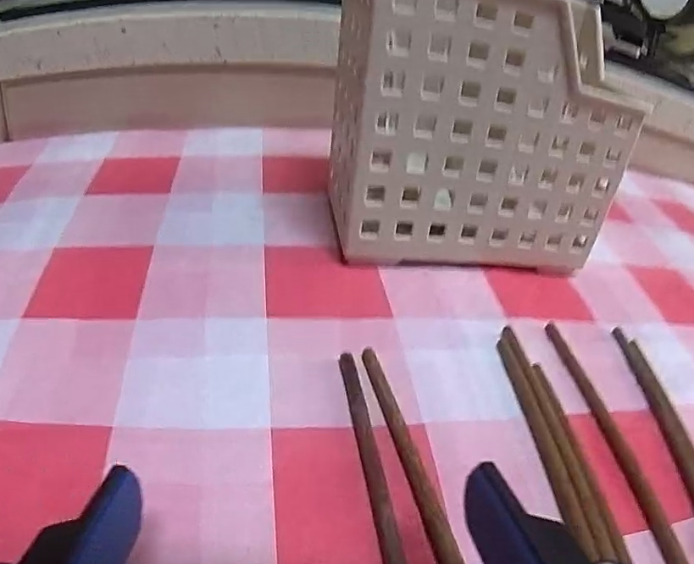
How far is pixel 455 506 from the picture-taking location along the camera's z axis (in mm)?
160

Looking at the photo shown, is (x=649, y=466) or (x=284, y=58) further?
(x=284, y=58)

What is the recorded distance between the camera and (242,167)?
0.340 meters

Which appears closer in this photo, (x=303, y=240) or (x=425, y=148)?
(x=425, y=148)

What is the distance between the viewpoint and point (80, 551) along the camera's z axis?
73 mm

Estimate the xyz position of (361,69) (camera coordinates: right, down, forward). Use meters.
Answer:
(0.007, -0.090, 0.208)

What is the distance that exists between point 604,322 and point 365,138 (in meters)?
0.156

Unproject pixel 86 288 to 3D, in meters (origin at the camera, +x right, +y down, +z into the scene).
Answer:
(-0.121, 0.001, 0.223)

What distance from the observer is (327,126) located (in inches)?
16.04

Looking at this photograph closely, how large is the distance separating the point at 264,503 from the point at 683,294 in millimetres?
292

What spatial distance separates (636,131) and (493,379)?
5.75 inches

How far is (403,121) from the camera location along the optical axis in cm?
21.5

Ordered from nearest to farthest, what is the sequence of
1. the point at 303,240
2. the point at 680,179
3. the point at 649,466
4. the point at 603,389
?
the point at 649,466 < the point at 603,389 < the point at 303,240 < the point at 680,179

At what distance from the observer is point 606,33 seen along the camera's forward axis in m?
0.581

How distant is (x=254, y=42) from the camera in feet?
1.118

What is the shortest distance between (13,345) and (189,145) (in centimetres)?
21.6

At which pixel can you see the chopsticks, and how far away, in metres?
(382, 505), 0.155 metres

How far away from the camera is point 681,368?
0.233 m
